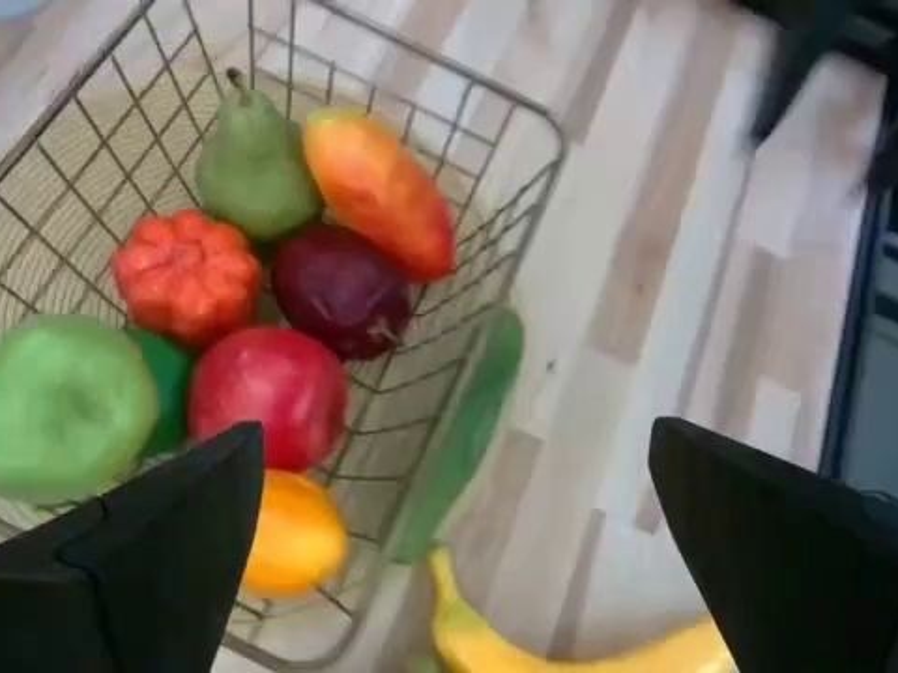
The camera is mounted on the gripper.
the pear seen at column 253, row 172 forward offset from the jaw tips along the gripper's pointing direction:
25.4 cm
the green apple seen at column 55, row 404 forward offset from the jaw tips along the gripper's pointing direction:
11.5 cm
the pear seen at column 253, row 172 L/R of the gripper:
left
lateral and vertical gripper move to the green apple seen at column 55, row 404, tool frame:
left 14.6 cm; down 4.7 cm
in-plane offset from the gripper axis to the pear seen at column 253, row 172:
left 9.4 cm; up 3.0 cm
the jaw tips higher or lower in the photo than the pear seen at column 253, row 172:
lower
